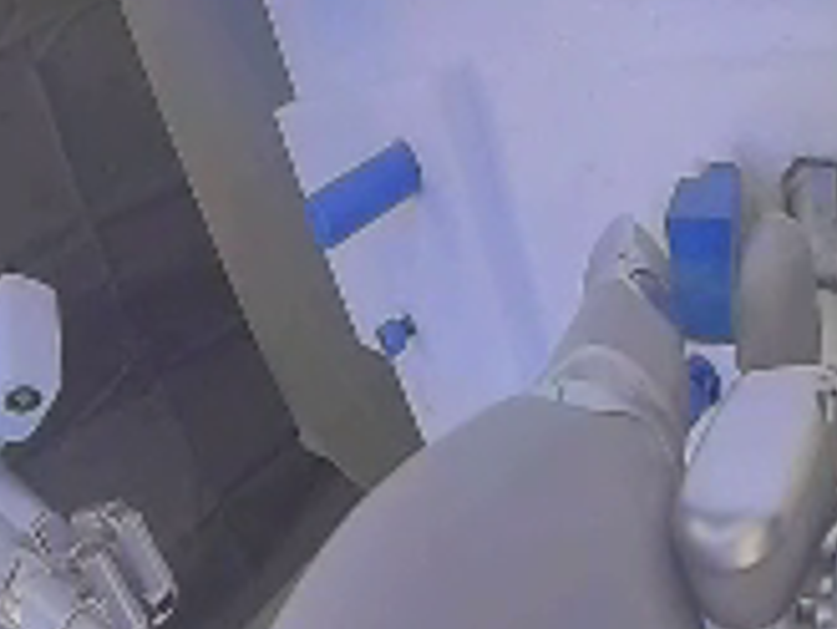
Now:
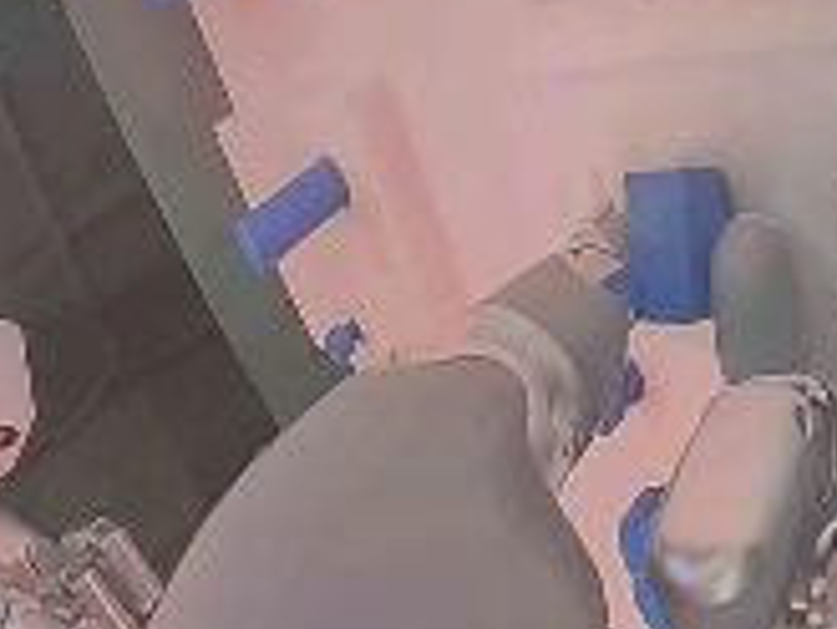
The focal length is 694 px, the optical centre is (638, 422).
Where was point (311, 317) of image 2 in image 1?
[359, 311]
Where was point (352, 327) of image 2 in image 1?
[406, 322]
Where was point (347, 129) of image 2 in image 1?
[426, 113]
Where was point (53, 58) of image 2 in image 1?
[97, 45]
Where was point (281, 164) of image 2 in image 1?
[349, 148]
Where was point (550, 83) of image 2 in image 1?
[660, 70]
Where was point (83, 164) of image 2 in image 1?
[120, 155]
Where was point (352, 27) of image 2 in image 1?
[442, 10]
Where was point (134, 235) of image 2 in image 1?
[166, 231]
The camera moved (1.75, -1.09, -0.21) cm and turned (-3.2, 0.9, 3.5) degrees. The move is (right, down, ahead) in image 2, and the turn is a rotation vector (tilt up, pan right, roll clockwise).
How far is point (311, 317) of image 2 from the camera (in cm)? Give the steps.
Same point in image 1: (359, 311)
Lens distortion: too large to triangulate
Depth ~ 31.5 cm
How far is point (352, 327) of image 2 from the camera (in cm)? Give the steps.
Same point in image 1: (406, 322)
Lens distortion: too large to triangulate
Depth ~ 27.7 cm
